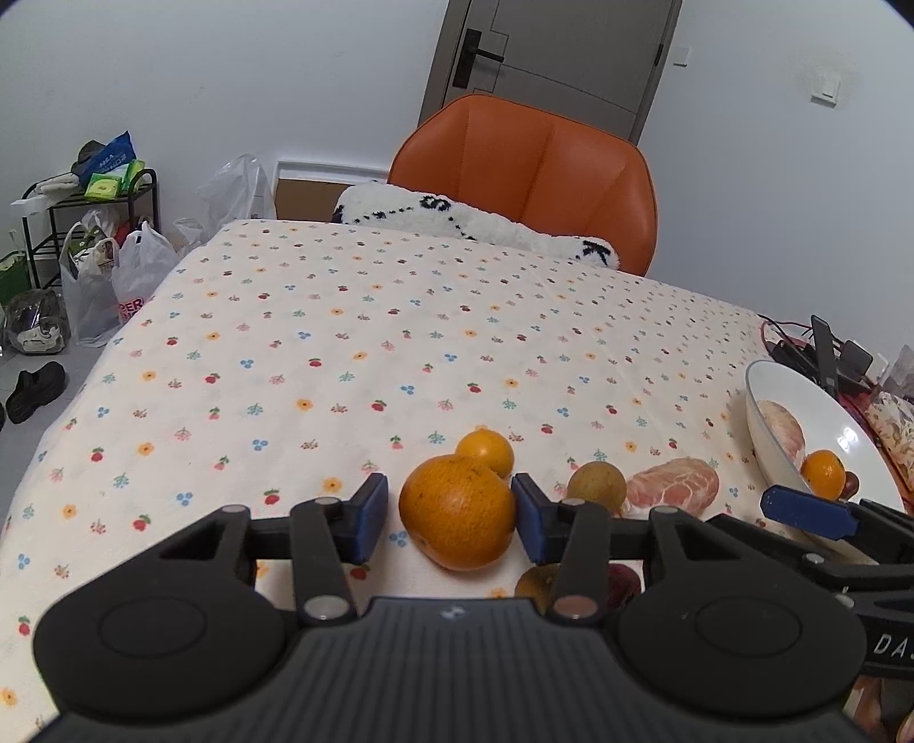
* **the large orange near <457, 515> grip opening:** 4.1cm.
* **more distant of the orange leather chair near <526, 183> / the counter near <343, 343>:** The orange leather chair.
